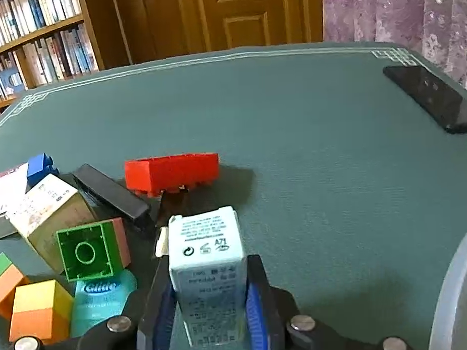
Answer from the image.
(1) If this photo were rotated a quarter turn anticlockwise, which part would the black phone end up in, bottom or top?
Solution: top
(2) When adding a border on one side to centre the black phone, which side gets the border, right or left?
Solution: right
